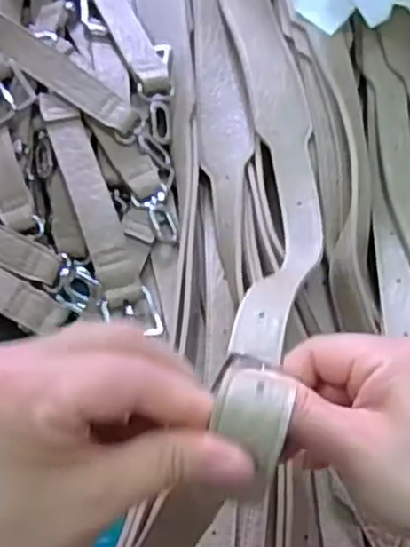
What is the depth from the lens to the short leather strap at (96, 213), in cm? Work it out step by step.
Edges: (49, 95), (126, 302)
True size across the line of sight ≈ 14.3 cm
Apparent size = √((126 - 49)² + (302 - 95)²) = 221 px
Focal length ≈ 690 px
Distance from the camera = focal length × true size / apparent size = 690 × 14.3 / 221 = 44.6 cm
